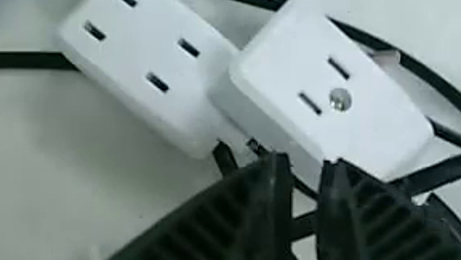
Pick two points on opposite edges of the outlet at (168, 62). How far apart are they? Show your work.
True span ≈ 3.0 cm
Edge pixels: (129, 108), (204, 20)
Span in the image = √((204 - 129)² + (108 - 20)²) = 116 px
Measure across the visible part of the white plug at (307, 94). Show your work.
True span ≈ 4.8 cm
Edge pixels: (249, 42), (396, 174)
Span in the image = √((396 - 249)² + (174 - 42)²) = 198 px
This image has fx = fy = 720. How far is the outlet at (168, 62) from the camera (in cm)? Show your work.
Distance from the camera = focal length · true span / span in the image = 720 · 3.0 / 116 = 18.6 cm
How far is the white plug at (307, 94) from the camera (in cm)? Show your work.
Distance from the camera = focal length · true span / span in the image = 720 · 4.8 / 198 = 17.5 cm
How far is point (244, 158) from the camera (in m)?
0.192
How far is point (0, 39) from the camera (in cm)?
21.2
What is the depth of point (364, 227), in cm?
11.3
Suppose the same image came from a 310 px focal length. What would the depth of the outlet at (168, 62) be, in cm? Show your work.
Distance from the camera = focal length · true span / span in the image = 310 · 3.0 / 116 = 8.0 cm
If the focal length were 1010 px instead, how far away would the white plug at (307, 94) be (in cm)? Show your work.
Distance from the camera = focal length · true span / span in the image = 1010 · 4.8 / 198 = 24.5 cm
